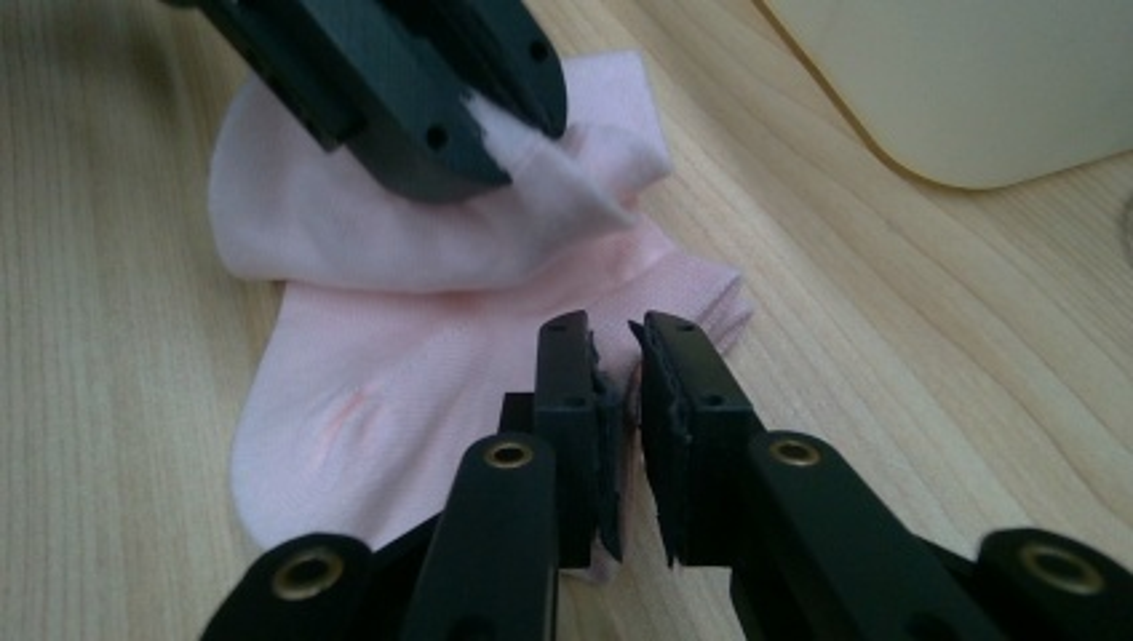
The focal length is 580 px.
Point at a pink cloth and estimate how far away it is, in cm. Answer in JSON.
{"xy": [426, 287], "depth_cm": 10.2}
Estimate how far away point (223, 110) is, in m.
0.156
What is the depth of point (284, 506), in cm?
9.5
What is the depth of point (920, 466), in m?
0.117
